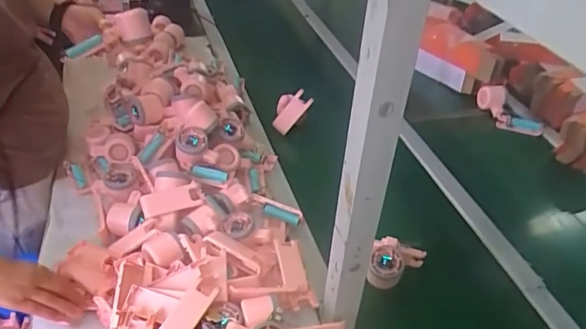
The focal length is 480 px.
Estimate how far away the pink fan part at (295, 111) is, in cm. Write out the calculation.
Edges: (304, 91), (272, 126)
Actual size ~ 10.6 cm
Size in the image = sqrt((304 - 272)**2 + (126 - 91)**2) = 47 px
Distance from the camera = focal length * actual size / size in the image = 480 * 10.6 / 47 = 108.3 cm
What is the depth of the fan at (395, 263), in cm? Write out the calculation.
Edges: (397, 239), (376, 288)
Actual size ~ 8.7 cm
Size in the image = sqrt((397 - 376)**2 + (288 - 239)**2) = 53 px
Distance from the camera = focal length * actual size / size in the image = 480 * 8.7 / 53 = 78.8 cm
